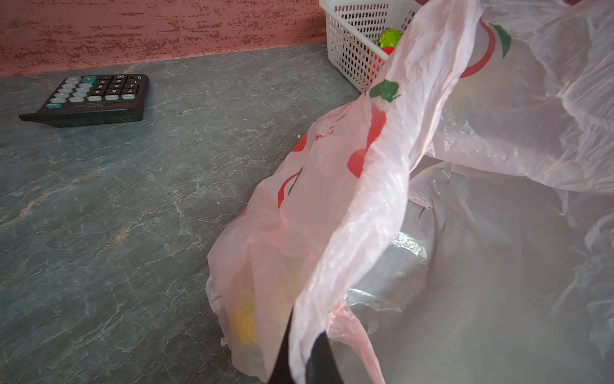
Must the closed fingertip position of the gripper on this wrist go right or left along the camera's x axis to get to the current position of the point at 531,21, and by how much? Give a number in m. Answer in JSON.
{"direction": "right", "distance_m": 0.130}

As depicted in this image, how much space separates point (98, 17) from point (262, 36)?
0.303 m

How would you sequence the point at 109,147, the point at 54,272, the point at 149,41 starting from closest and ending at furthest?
the point at 54,272 < the point at 109,147 < the point at 149,41

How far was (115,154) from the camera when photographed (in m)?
0.303

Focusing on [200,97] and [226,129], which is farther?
[200,97]

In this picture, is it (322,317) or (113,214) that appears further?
(113,214)

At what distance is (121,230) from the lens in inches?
9.85

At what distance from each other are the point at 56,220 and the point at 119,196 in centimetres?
6.2

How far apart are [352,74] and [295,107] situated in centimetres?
14.8

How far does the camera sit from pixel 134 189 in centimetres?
28.0

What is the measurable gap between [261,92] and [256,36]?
0.622ft

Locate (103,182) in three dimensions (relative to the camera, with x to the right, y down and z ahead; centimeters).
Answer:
(-26.0, -0.9, 27.8)

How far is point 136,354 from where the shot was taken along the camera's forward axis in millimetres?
194

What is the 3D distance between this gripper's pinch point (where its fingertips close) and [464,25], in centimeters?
14.2

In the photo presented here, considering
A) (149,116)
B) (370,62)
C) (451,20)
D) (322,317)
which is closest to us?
(322,317)

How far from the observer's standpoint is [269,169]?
32.9 cm

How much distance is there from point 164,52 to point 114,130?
225 mm

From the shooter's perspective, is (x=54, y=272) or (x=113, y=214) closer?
(x=54, y=272)

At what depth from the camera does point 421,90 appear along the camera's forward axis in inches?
3.80

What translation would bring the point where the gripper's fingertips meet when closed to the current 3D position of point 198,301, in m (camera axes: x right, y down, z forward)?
(-0.109, 0.056, 0.129)

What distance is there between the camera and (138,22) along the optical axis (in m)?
0.402

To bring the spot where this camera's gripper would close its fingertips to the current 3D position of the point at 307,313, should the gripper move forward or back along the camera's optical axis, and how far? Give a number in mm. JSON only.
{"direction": "back", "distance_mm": 22}

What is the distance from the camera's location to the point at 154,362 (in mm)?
193

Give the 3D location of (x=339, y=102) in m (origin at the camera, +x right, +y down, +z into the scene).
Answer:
(0.071, -0.167, 0.442)

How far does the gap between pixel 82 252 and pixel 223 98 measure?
11.52 inches

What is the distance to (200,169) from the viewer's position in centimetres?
30.9

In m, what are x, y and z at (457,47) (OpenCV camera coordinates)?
(0.069, -0.061, 0.098)
